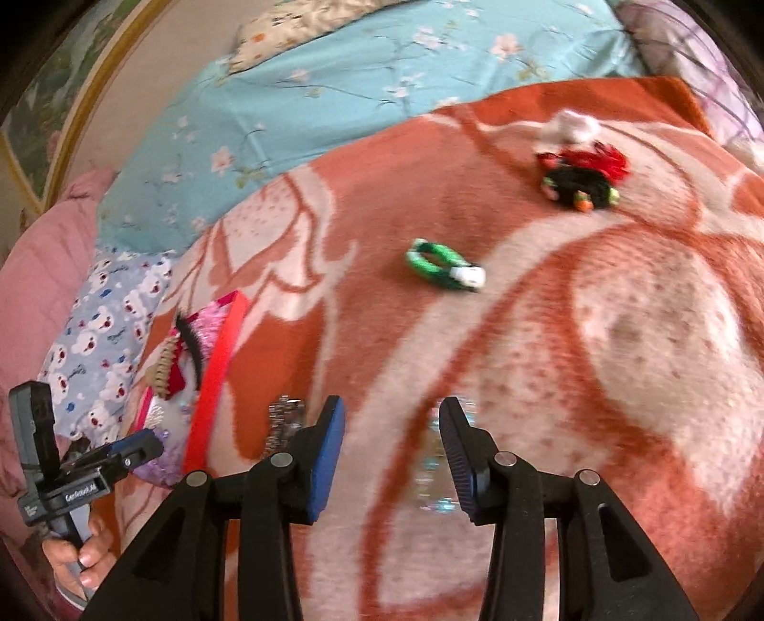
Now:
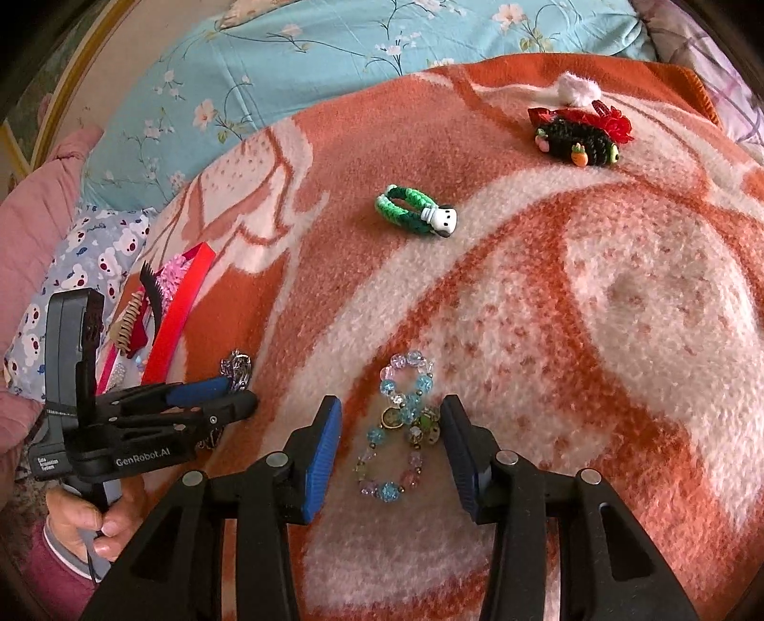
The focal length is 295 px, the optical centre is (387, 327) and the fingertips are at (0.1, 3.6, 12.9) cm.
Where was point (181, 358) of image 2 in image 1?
[227, 402]
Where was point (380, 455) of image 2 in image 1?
[435, 479]
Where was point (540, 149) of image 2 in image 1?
[548, 197]
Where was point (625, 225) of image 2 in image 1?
[624, 268]
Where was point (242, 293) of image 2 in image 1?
[283, 340]
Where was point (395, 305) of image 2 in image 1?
[436, 355]
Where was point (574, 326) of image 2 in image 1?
[582, 364]
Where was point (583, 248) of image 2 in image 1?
[589, 295]
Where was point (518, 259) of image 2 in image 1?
[536, 310]
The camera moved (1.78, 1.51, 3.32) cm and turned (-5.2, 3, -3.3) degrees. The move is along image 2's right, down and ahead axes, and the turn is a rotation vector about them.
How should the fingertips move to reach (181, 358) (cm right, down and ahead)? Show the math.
Same point in image 1: (227, 402)
Lens distortion: too large to triangulate
Depth: about 26.3 cm
Right of the camera: about -22.6 cm
Down from the camera: about 3.4 cm
Offset = (right, down, depth) - fingertips = (-22.6, 3.4, 26.3) - (0.1, 3.6, 12.9) = (-22.7, -0.2, 13.4) cm
Would closing now pinch that exact spot? no
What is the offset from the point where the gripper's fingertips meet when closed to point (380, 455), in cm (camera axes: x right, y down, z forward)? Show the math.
Same point in image 1: (435, 479)
Lens distortion: too large to triangulate
Depth: about 11.3 cm
Right of the camera: about -0.3 cm
Down from the camera: about 5.2 cm
Offset = (right, down, depth) - fingertips = (-0.3, 5.2, 11.3) - (0.1, 3.6, 12.9) = (-0.4, 1.6, -1.6) cm
Would closing now pinch that exact spot? maybe
